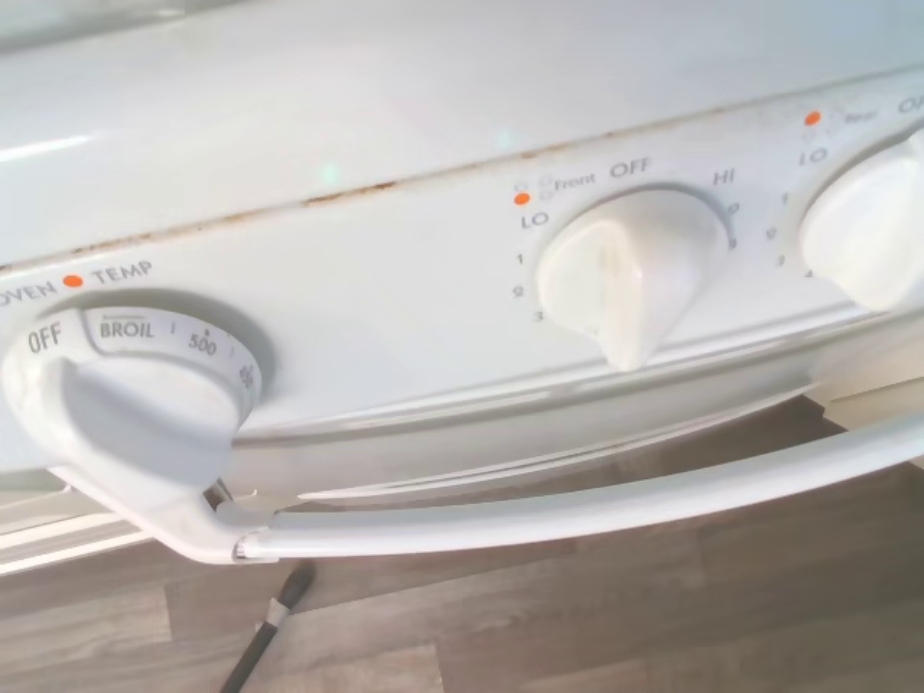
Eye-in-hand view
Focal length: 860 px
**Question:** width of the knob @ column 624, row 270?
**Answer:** The knob @ column 624, row 270 has a width of 3.6 centimeters.

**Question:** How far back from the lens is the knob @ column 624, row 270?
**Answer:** From the viewpoint of this photo, the knob @ column 624, row 270 is 21.0 centimeters away.

